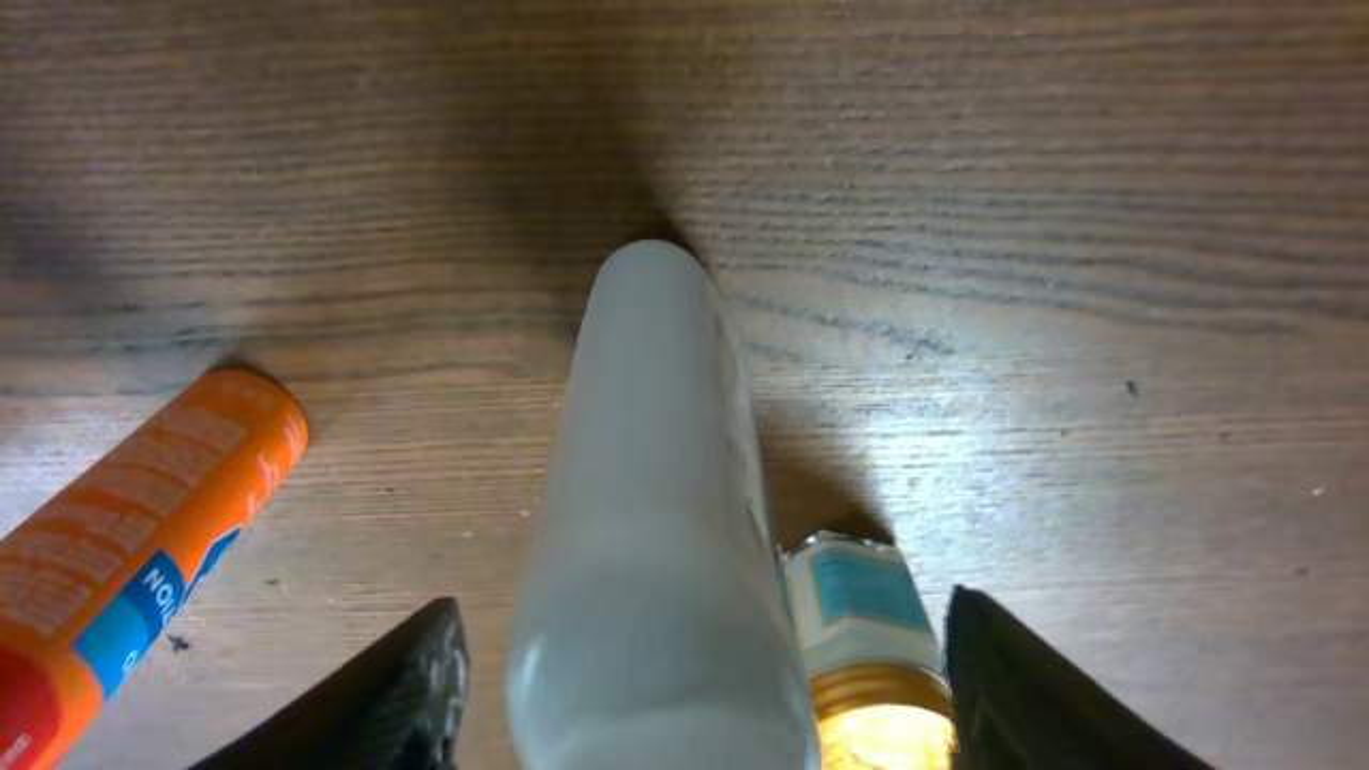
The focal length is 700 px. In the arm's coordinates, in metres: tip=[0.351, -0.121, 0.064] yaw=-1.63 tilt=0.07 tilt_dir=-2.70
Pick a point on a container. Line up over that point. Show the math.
Container: pixel (653, 683)
Going straight down, the gripper lands at: (669, 383)
Error right in the picture ≈ -0.003 m
Error up in the picture ≈ 0.023 m, ignoring height (the point only appears below the landing spot because of the viewpoint)
Picture right, in the arm's axes = (cos(yaw), sin(yaw)) = (cos(-1.63), sin(-1.63)) = (-0.059, -0.998)
Picture up, in the arm's axes = (-sin(yaw), cos(yaw)) = (0.998, -0.059)
Move = error right × picture right + error up × picture up = -0.003 × (-0.059, -0.998) + 0.023 × (0.998, -0.059) = (0.023, 0.002) m
Target = tip + move = (0.351, -0.121) + (0.023, 0.002) = (0.374, -0.119) m
Distance to move = √(0.023² + 0.002²) = 0.023 m
Lined up before moving (within 0.02 m)? 0.023 ≥ 0.02, so no
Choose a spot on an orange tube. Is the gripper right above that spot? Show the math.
Orange tube: pixel (108, 557)
Going straight down, the gripper lands at: (669, 383)
Error right in the picture ≈ -0.092 m
Error up in the picture ≈ -0.001 m
Picture right, in the arm's axes = (cos(yaw), sin(yaw)) = (cos(-1.63), sin(-1.63)) = (-0.059, -0.998)
Picture up, in the arm's axes = (-sin(yaw), cos(yaw)) = (0.998, -0.059)
Move = error right × picture right + error up × picture up = -0.092 × (-0.059, -0.998) + (-0.001) × (0.998, -0.059) = (0.004, 0.092) m
Target = tip + move = (0.351, -0.121) + (0.004, 0.092) = (0.355, -0.029) m
Distance to move = √(0.004² + 0.092²) = 0.092 m
Lined up (within 0.02 m)? 0.092 ≥ 0.02, so no
